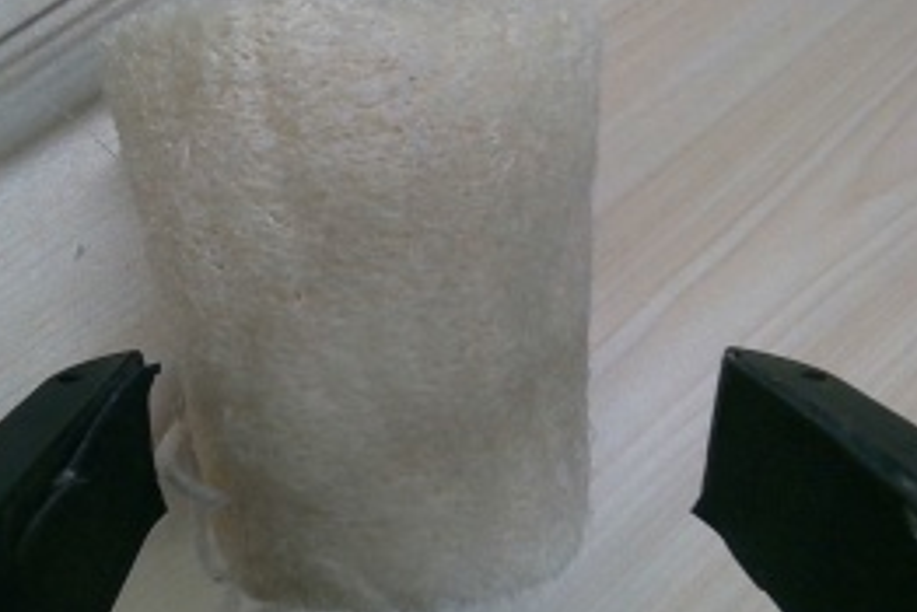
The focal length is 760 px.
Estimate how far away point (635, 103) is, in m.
0.16
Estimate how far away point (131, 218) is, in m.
0.13
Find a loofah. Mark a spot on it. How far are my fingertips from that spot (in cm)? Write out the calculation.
Where the fingertips would meet: pixel (422, 397), depth ~ 11.4 cm
Loofah: pixel (358, 278), depth ~ 8.2 cm
Forward = object depth - fingertip depth = 8.2 - 11.4 = -3.2 cm
Right of the fingertips ~ -0.9 cm
Down from the fingertips ~ -1.5 cm
Straight-line distance = sqrt(forward**2 + right**2 + down**2) = sqrt((-3.2)**2 + (-0.9)**2 + (-1.5)**2) = 3.6 cm
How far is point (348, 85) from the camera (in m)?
0.08
